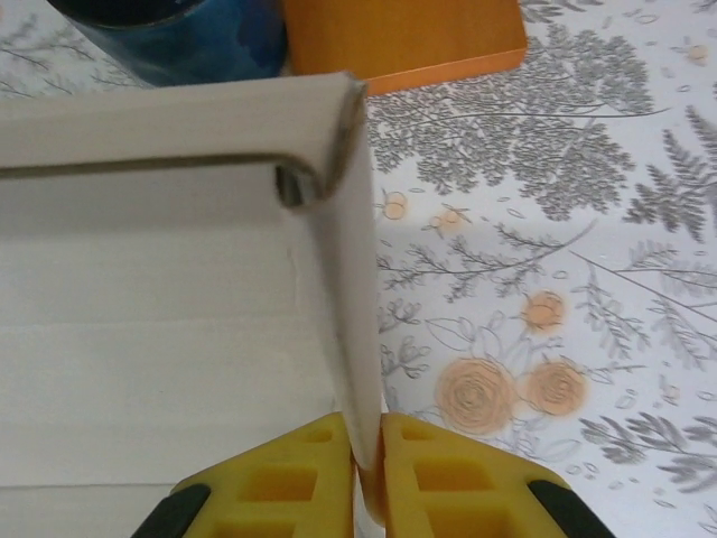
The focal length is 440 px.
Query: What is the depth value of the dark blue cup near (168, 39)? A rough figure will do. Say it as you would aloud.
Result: Seven inches
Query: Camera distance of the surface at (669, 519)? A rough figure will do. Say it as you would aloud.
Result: Eight inches
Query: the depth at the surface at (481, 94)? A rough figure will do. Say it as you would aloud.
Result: Nine inches
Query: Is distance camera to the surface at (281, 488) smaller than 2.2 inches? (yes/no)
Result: No
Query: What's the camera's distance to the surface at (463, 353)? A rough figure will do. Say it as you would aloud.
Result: Nine inches
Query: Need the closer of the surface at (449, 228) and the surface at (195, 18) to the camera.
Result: The surface at (195, 18)
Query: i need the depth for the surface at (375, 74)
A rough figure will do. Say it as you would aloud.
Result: Nine inches
